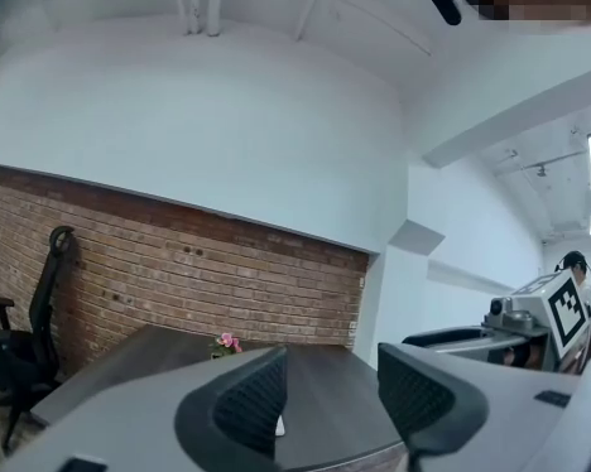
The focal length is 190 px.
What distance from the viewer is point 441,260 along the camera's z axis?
1.229m

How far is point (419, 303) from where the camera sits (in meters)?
1.077

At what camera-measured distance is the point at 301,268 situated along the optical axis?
1.148 meters

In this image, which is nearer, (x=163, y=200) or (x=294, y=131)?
(x=163, y=200)

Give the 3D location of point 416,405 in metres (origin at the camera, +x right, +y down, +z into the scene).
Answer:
(0.044, 0.066, 0.047)

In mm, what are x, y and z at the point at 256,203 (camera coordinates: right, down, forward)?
(-203, -169, 1003)

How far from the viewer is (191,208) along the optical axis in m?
1.047

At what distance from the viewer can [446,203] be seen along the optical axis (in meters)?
1.084

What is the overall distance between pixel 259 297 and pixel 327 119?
1.228 m

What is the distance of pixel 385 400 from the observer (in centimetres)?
6.8

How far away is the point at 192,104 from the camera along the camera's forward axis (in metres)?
0.987

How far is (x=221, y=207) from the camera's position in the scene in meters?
0.958

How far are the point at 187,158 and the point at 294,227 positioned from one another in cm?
68.9

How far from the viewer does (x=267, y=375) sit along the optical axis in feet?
0.232

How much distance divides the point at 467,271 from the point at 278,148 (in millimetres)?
1906

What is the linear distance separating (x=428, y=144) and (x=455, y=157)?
0.204 m

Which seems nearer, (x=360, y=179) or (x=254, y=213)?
(x=254, y=213)

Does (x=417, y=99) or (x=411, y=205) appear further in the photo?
(x=417, y=99)

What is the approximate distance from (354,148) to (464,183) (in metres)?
1.375

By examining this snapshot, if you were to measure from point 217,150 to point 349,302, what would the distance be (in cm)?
121.5

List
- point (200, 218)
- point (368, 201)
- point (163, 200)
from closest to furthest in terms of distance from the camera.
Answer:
1. point (163, 200)
2. point (200, 218)
3. point (368, 201)

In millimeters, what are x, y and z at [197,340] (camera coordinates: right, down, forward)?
(-518, 518, 865)

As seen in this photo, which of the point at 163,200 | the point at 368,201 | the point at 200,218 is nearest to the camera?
the point at 163,200
